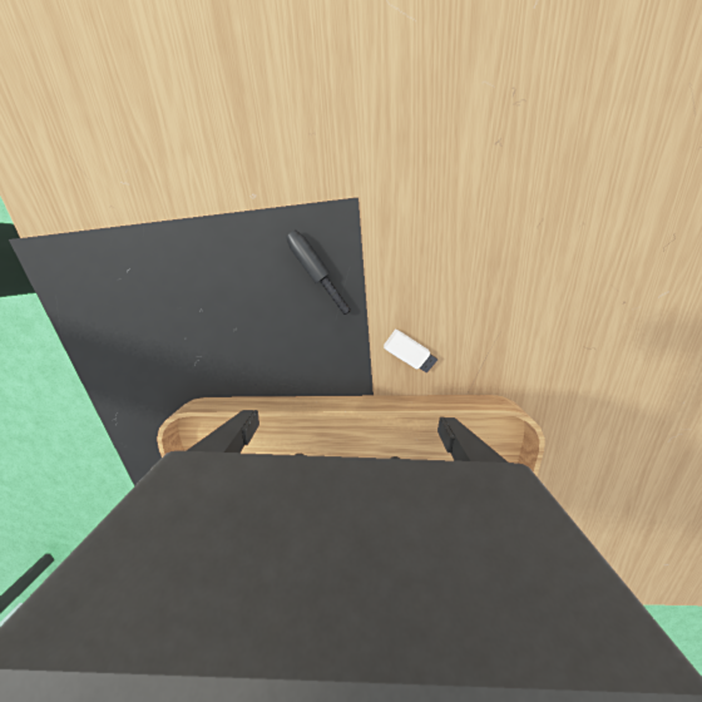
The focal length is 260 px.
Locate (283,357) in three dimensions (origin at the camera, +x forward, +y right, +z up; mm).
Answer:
(212, -55, -6)

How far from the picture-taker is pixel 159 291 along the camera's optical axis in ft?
0.650

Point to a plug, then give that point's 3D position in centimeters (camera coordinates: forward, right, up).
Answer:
[410, 351], at (19.5, 4.5, 0.0)

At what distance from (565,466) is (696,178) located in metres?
0.226

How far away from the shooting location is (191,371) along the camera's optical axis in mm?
221

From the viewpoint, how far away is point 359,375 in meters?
0.214

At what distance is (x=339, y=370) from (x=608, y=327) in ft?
0.668

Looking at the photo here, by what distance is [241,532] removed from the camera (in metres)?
0.062

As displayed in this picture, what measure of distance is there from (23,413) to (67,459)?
1.065 ft

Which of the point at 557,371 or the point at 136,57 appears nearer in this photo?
the point at 136,57

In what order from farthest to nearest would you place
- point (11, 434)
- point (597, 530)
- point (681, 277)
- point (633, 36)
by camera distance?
1. point (11, 434)
2. point (597, 530)
3. point (681, 277)
4. point (633, 36)

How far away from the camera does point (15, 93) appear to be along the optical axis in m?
0.160

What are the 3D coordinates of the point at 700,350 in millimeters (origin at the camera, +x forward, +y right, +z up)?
(194, 261, 0)

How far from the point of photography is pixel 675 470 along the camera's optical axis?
232 mm

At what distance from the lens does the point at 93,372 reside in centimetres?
22.7

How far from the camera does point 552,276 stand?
0.594 ft

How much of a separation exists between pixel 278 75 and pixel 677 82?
222mm

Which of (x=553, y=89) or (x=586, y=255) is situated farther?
(x=586, y=255)
